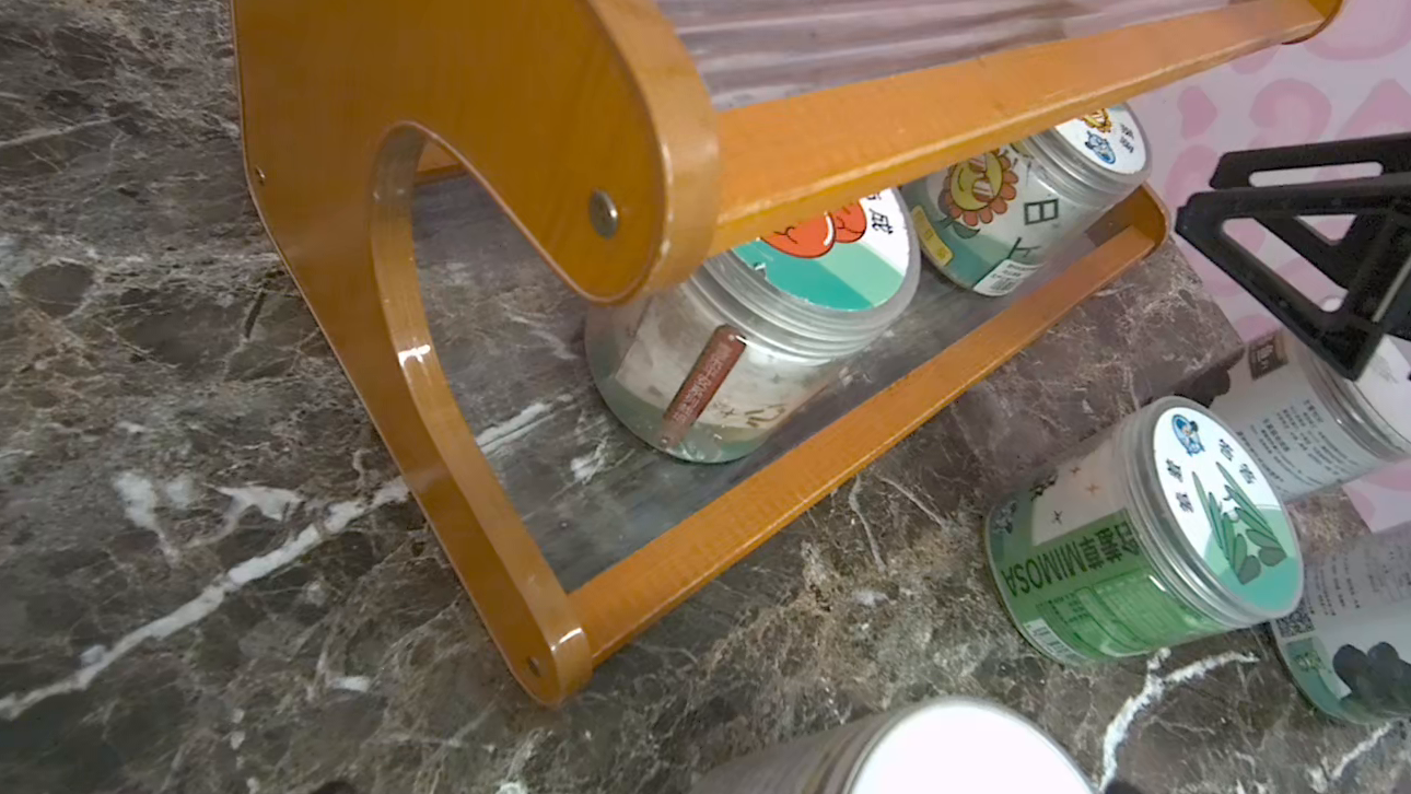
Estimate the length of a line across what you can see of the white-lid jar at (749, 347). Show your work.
True size ≈ 10.9 cm
Edges: (608, 406), (917, 277)
Size in the image = √((917 − 608)² + (406 − 277)²) = 335 px
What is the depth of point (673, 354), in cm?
22.3
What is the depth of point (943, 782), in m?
0.157
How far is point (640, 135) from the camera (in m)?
0.097
